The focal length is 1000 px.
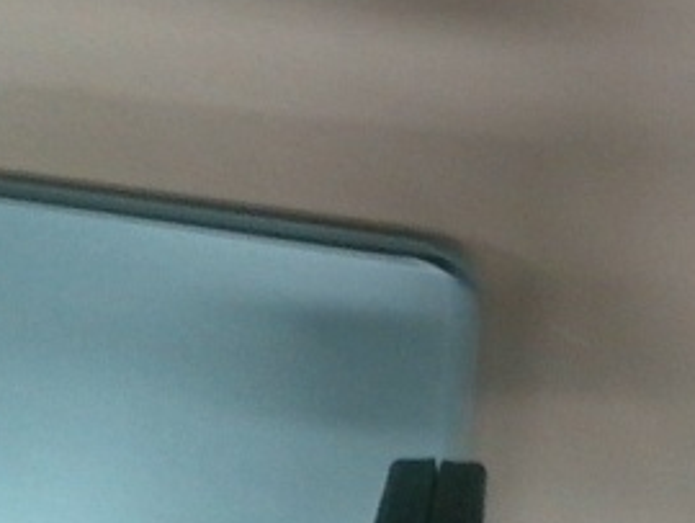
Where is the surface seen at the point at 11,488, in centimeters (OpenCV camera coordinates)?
(-8.3, 5.6, 27.2)

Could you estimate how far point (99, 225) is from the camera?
0.23 metres

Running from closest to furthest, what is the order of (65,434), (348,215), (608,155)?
(608,155) < (348,215) < (65,434)

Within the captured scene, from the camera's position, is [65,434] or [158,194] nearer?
[158,194]

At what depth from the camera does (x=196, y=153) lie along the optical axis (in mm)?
229

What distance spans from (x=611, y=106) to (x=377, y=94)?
0.05m

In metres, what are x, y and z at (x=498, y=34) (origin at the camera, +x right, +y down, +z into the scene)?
(0.031, -0.046, 0.199)

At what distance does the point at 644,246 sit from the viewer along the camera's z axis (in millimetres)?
209

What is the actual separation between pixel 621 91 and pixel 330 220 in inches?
2.78

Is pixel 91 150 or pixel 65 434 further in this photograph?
pixel 65 434

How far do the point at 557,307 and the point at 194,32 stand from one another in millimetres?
99

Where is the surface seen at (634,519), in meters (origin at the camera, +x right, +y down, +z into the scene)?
(0.069, 0.062, 0.238)

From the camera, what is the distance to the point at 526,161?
20.9 cm

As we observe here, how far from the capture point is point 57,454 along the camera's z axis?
0.26 m

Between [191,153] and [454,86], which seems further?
[191,153]

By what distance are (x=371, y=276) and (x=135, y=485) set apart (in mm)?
87

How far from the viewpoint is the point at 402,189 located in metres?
0.22

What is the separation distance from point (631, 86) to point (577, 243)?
37mm

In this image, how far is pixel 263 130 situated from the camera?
0.22 meters

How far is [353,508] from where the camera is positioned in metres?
0.25

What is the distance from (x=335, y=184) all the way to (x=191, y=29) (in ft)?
0.15

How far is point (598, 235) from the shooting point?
21.1cm

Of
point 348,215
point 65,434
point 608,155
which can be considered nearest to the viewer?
point 608,155
